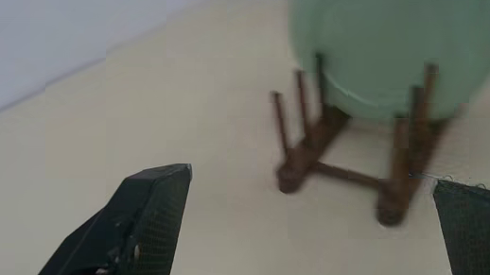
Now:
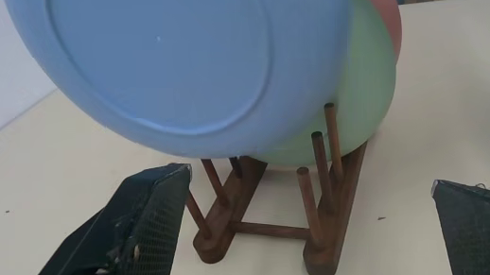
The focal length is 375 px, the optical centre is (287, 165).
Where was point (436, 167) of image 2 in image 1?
out of view
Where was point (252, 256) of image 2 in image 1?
[325, 195]
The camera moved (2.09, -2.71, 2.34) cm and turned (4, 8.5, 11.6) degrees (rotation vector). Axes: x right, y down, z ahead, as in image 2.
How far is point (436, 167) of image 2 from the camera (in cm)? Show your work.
Same point in image 1: out of view, so can't triangulate
Estimated depth ≈ 33.0 cm
